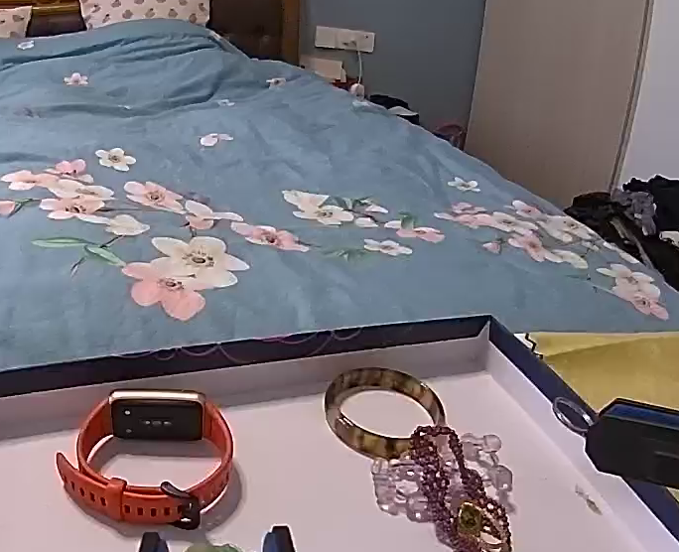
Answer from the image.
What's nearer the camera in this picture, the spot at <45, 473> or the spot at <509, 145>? spot at <45, 473>
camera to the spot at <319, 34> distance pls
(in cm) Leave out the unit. 231.2
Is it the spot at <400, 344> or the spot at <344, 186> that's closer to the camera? spot at <400, 344>
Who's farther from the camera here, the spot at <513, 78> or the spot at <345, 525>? spot at <513, 78>
